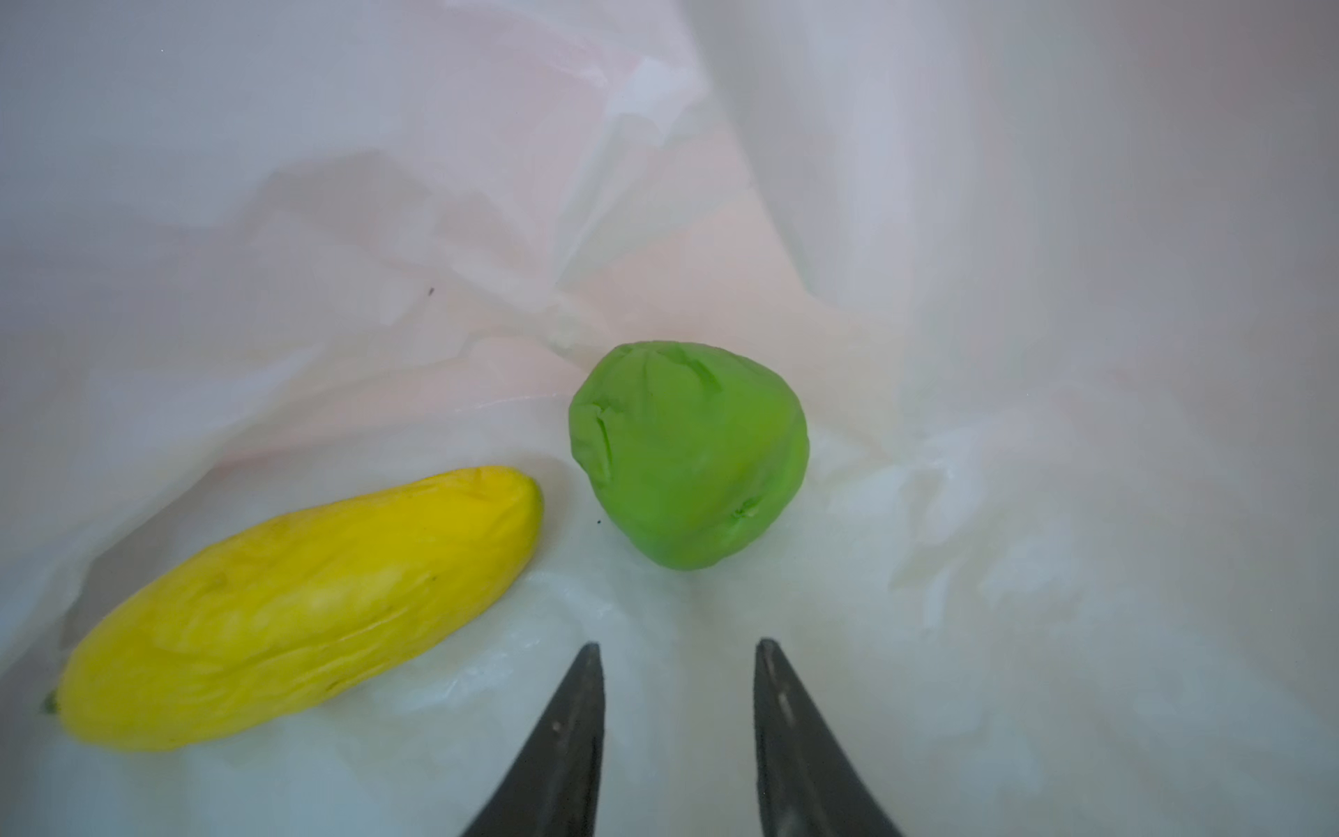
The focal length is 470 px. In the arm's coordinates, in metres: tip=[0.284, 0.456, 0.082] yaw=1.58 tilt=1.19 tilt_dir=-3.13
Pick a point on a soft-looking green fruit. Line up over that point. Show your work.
Soft-looking green fruit: pixel (689, 452)
Where the gripper would land: (672, 726)
Gap right in the picture ~ 0.006 m
Gap up in the picture ~ 0.058 m
Picture right, in the arm's axes = (cos(yaw), sin(yaw)) = (cos(1.58), sin(1.58)) = (-0.009, 1.000)
Picture up, in the arm's axes = (-sin(yaw), cos(yaw)) = (-1.000, -0.009)
Move = gap right * picture right + gap up * picture up = 0.006 * (-0.009, 1.000) + 0.058 * (-1.000, -0.009) = (-0.058, 0.005) m
Goal = tip + move = (0.284, 0.456) + (-0.058, 0.005) = (0.226, 0.461) m
Distance to move = sqrt((-0.058)**2 + 0.005**2) = 0.058 m
Lined up before the move (within 0.02 m)? 0.058 >= 0.02, so no
